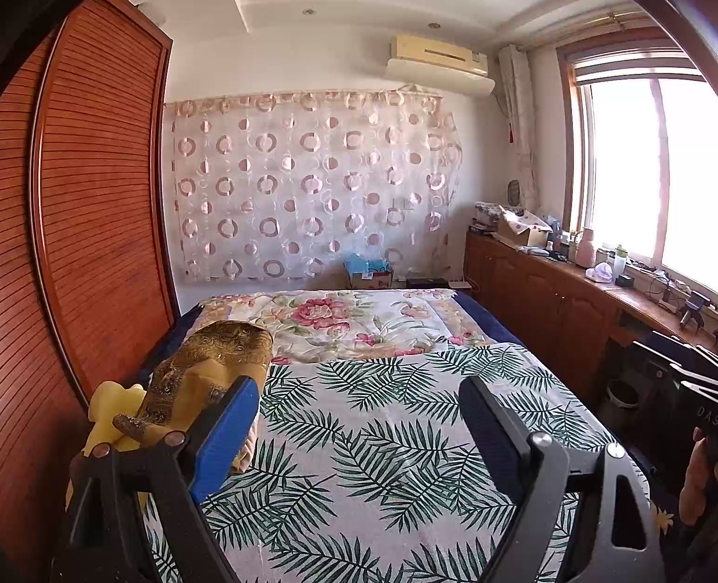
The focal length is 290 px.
Prompt: Tell me the depth offset from the spot at pixel (201, 364) to the spot at pixel (352, 311). I need it in m. Roughly is fine. Number only.
Response: 0.9

Prompt: Tell me the depth offset from the spot at pixel (425, 61) to the spot at pixel (206, 289). I need it in m. Roughly is fine. Number only.
Response: 0.5

Prompt: Tell me the depth offset from the spot at pixel (318, 353) to the spot at pixel (327, 86). I need it in m. Roughly is fine. Number only.
Response: 0.7

Prompt: Estimate depth: the spot at pixel (543, 229). I need it in m. Roughly is fine. Number only.
Response: 1.6

Prompt: Please determine how far apart the spot at pixel (201, 364) and the spot at pixel (327, 86) are. I need it in m. Roughly is fine. Number only.
Response: 2.1

Prompt: The spot at pixel (318, 353) from the spot at pixel (352, 311), distance, in m? Roughly is fine. Number only.
Response: 0.4

